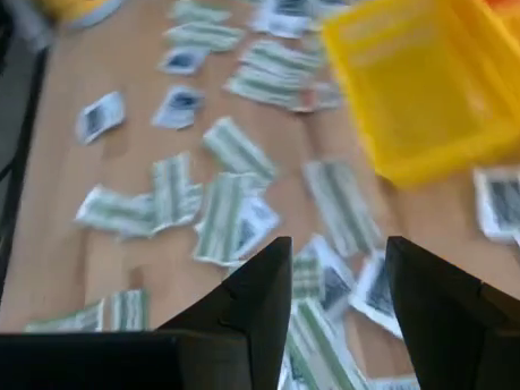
The answer for where the white packet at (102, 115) is vertically in the image relative to the green-and-white strip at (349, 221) is up.
For the green-and-white strip to get to the white packet, it must be dragged across the image to the left.
the depth move for the white packet to reach the green-and-white strip, relative to the camera, is closer
